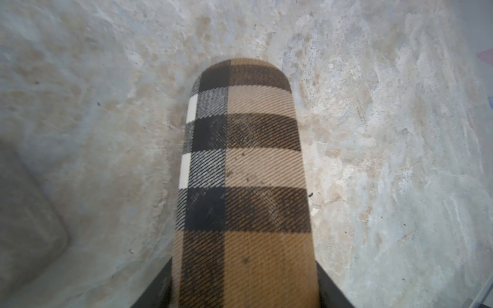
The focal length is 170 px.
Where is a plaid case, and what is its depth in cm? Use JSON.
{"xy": [244, 258], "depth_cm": 6.8}
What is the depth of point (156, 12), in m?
0.114
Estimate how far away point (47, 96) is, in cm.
9.4
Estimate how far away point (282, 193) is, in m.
0.077
